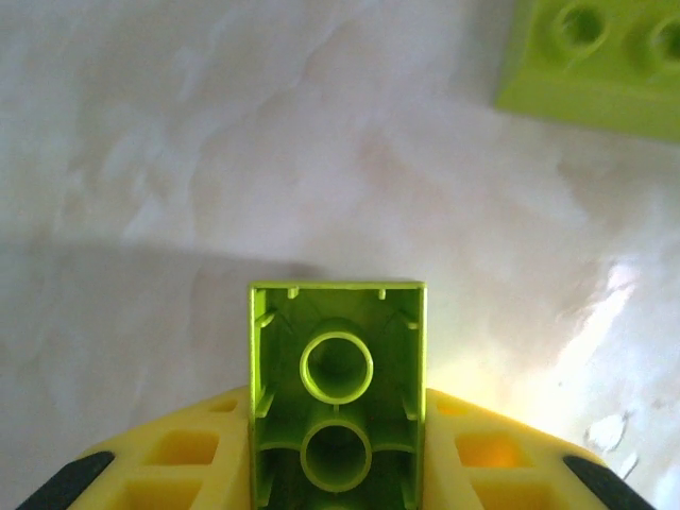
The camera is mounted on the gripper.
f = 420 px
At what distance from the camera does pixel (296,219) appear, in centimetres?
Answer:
Roughly 10.0 centimetres
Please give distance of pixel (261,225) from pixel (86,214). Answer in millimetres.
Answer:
Roughly 46 millimetres
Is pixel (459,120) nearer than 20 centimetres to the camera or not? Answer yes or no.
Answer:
Yes
